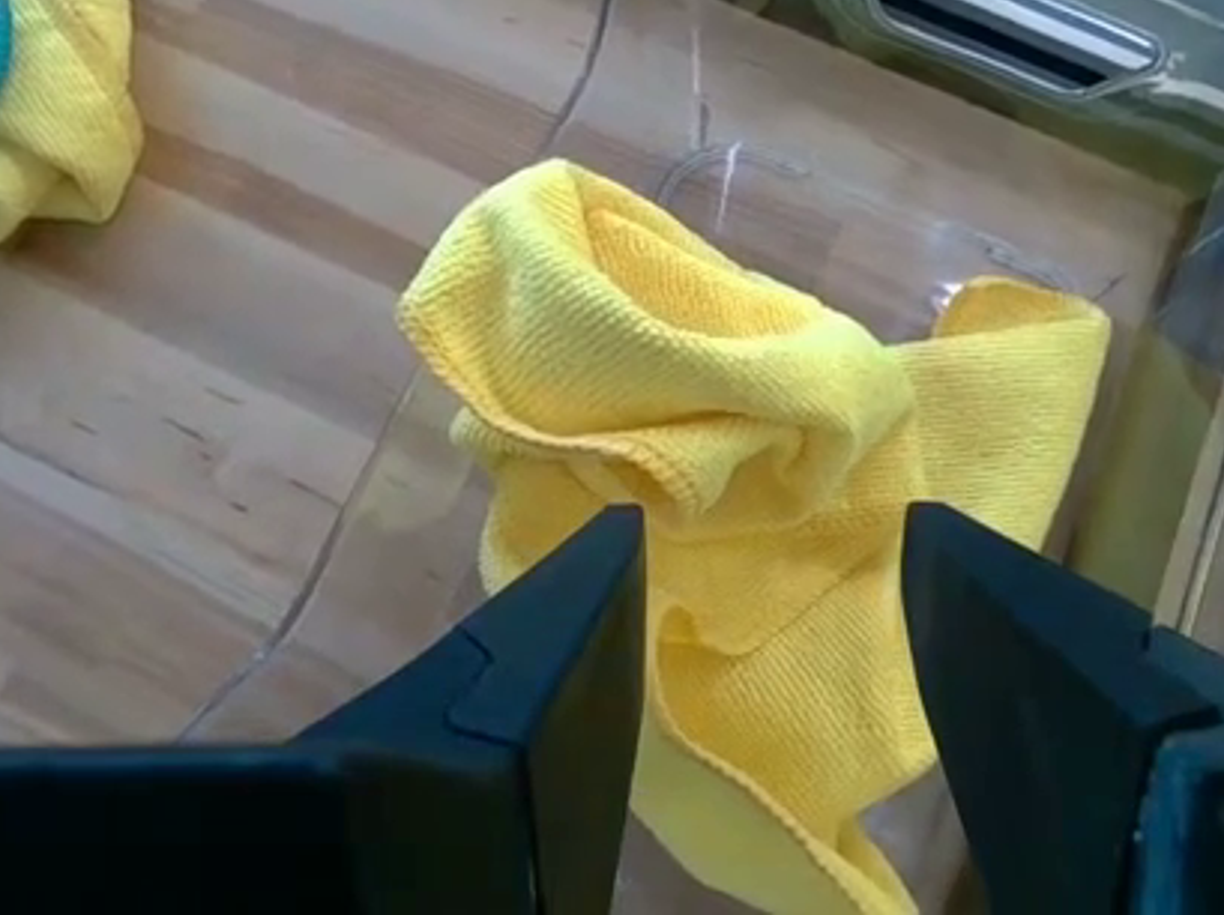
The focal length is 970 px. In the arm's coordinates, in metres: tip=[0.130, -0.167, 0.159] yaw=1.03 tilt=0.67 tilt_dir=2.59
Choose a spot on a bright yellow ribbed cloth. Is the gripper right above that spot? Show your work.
Bright yellow ribbed cloth: pixel (740, 482)
Where the gripper would land: (732, 623)
Offset right in the picture ~ 0.001 m
Offset up in the picture ~ 0.028 m
Picture right, in the arm's axes = (cos(yaw), sin(yaw)) = (cos(1.03), sin(1.03)) = (0.515, 0.857)
Picture up, in the arm's axes = (-sin(yaw), cos(yaw)) = (-0.857, 0.515)
Move = offset right * picture right + offset up * picture up = 0.001 * (0.515, 0.857) + 0.028 * (-0.857, 0.515) = (-0.023, 0.015) m
Goal = tip + move = (0.130, -0.167) + (-0.023, 0.015) = (0.107, -0.152) m
Distance to move = sqrt((-0.023)**2 + 0.015**2) = 0.027 m
Lined up (within 0.02 m)? 0.027 >= 0.02, so no
